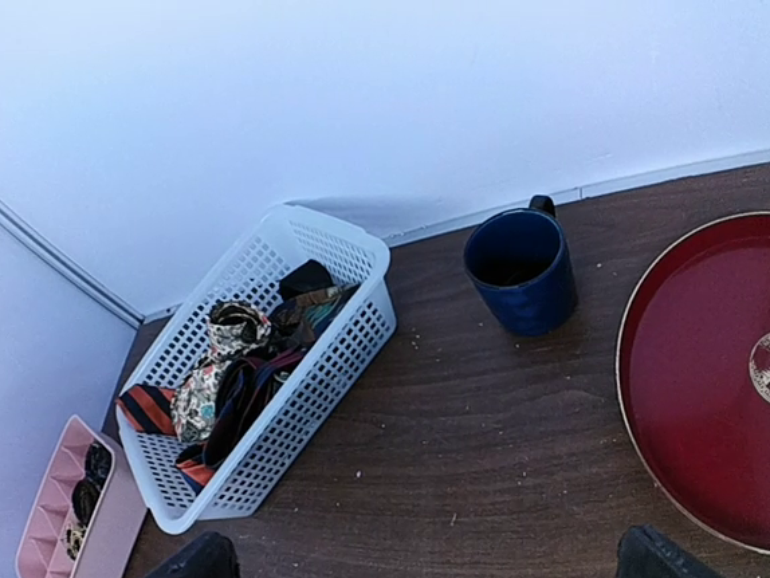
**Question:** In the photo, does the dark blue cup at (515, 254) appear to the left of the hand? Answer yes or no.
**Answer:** No.

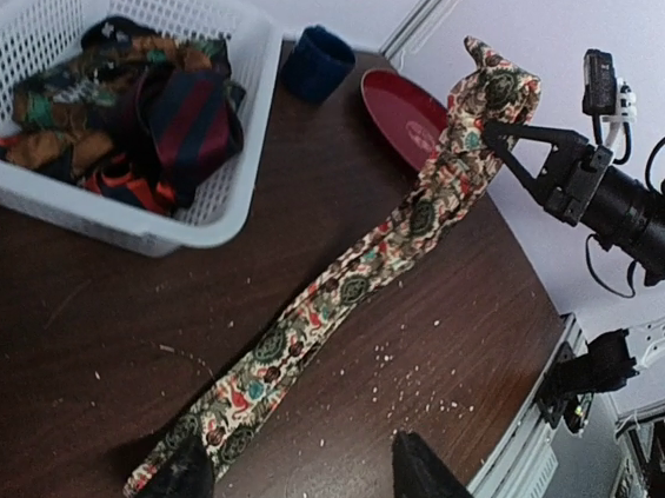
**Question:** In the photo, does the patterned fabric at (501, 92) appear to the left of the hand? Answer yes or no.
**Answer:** No.

